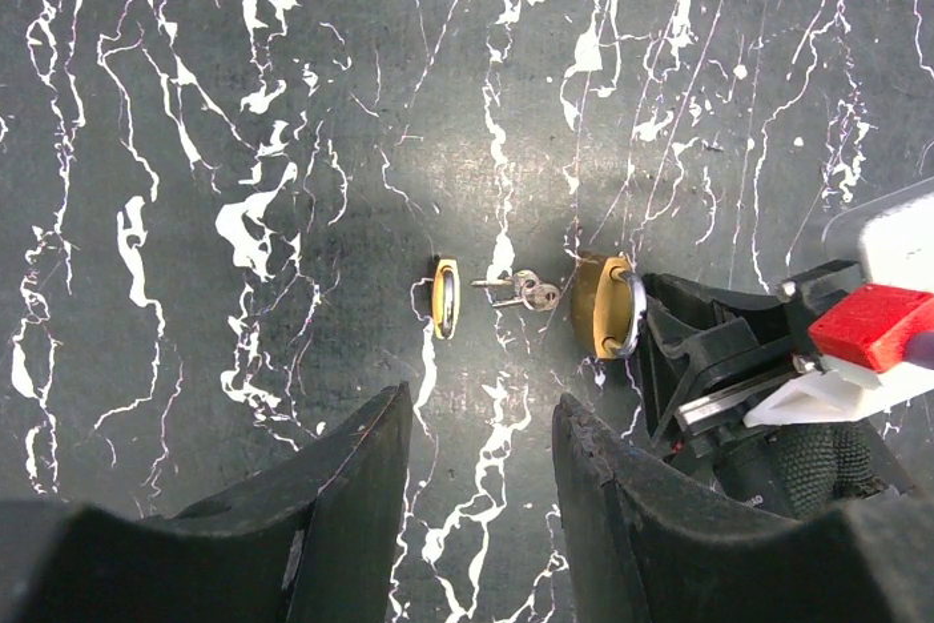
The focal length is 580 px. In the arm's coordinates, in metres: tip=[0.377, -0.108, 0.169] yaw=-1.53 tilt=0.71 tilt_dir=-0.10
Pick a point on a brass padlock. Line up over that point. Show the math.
Brass padlock: pixel (608, 293)
Going straight down, the gripper lands at: (450, 317)
Error right in the image: about 0.072 m
Error up in the image: about 0.012 m
Image right, in the arm's axes = (cos(yaw), sin(yaw)) = (cos(-1.53), sin(-1.53)) = (0.041, -0.999)
Image up, in the arm's axes = (-sin(yaw), cos(yaw)) = (0.999, 0.041)
Move = error right * image right + error up * image up = 0.072 * (0.041, -0.999) + 0.012 * (0.999, 0.041) = (0.015, -0.071) m
Goal = tip + move = (0.377, -0.108) + (0.015, -0.071) = (0.392, -0.179) m
Distance to move = sqrt(0.015^2 + (-0.071)^2) = 0.073 m
Lined up before moving (within 0.02 m)? 0.073 >= 0.02, so no
